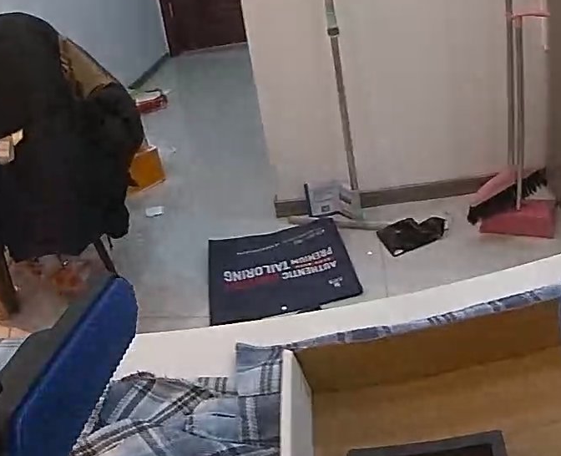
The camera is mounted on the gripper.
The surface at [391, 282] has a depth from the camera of 141.3cm.
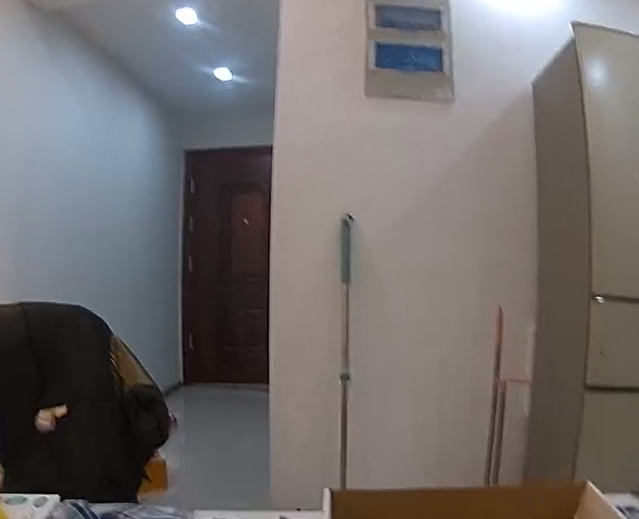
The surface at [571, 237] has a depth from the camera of 136.0cm.
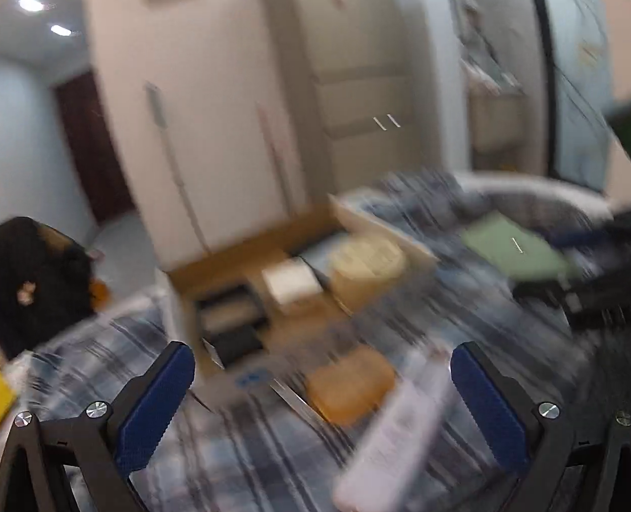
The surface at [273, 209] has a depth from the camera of 177.3cm.
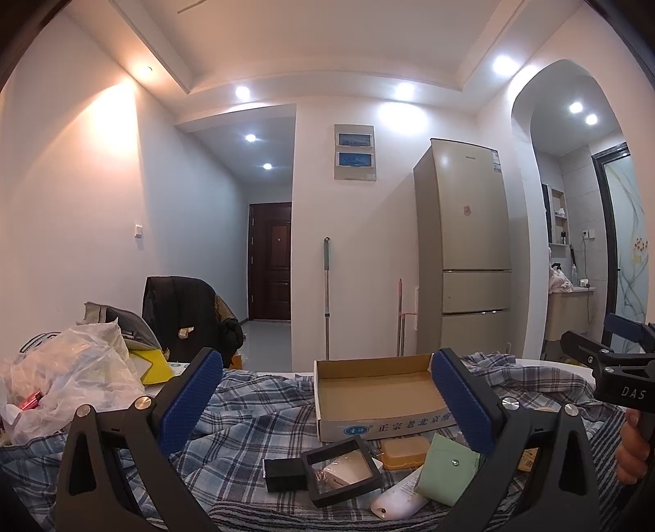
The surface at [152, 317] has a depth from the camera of 119.7cm.
